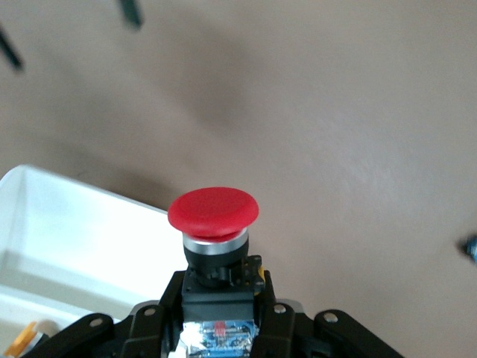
[INFO] breadth of the red button: 1.5 in
